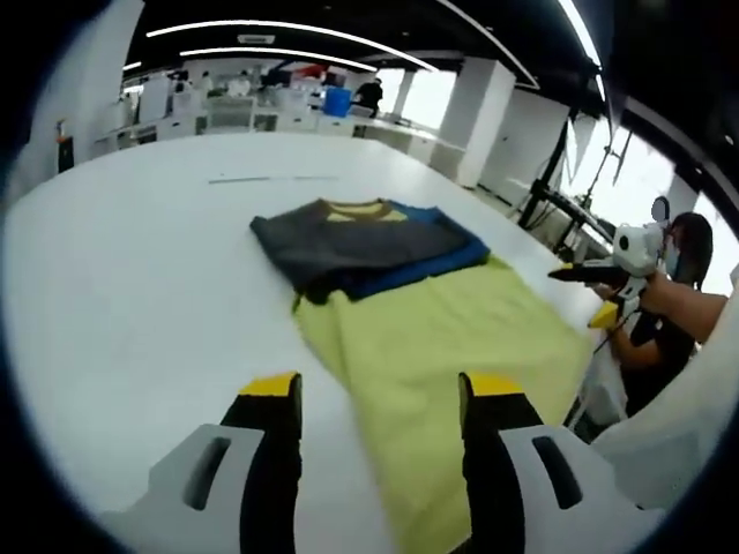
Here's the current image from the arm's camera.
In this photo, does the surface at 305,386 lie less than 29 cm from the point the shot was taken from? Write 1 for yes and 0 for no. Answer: 1
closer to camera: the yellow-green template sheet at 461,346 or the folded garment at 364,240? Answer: yellow-green template sheet
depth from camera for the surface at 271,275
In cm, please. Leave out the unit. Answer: 22.8
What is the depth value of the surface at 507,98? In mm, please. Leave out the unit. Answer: 3105
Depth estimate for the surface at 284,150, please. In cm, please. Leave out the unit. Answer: 59.8
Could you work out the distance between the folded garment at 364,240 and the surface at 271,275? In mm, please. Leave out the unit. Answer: 129
